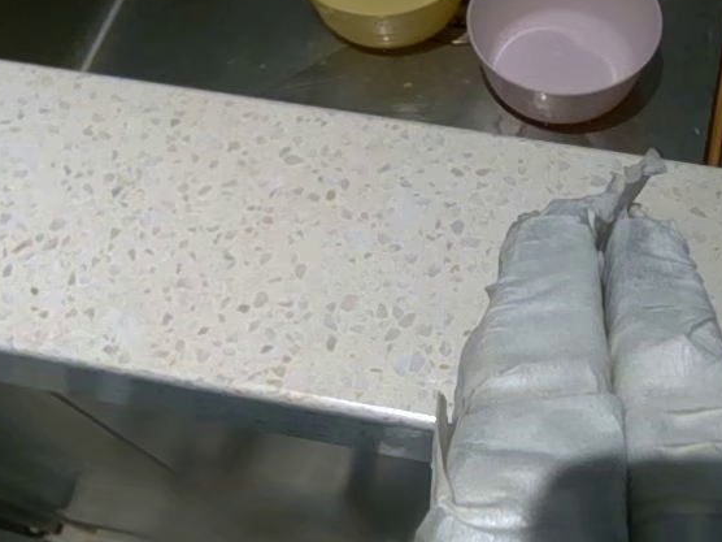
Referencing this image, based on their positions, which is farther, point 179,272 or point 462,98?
point 462,98

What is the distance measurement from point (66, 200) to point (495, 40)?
33.6 centimetres

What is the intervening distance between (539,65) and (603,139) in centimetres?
6.8

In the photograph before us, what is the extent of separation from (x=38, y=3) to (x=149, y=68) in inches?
2.89

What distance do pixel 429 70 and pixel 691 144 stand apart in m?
0.180

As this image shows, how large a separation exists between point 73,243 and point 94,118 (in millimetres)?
48

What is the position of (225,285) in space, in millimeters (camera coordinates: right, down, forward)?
(-39, 4, 263)

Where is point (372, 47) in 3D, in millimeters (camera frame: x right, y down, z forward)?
(9, -151, 576)

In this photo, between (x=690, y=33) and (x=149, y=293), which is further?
(x=690, y=33)

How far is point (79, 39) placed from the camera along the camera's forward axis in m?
0.606

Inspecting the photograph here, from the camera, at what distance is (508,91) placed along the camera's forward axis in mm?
506

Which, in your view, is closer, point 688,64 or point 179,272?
point 179,272

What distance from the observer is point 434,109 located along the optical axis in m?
0.545

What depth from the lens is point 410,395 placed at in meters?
0.234

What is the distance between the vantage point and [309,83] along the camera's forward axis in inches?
22.42

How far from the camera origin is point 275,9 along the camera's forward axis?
60.4cm

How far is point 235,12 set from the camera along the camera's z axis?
608mm

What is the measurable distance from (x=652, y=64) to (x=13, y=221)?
397mm

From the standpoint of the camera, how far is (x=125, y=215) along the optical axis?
28.1 centimetres

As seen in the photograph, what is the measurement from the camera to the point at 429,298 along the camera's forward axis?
247 mm

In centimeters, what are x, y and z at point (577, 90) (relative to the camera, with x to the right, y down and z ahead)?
(13.8, -11.5, 52.1)
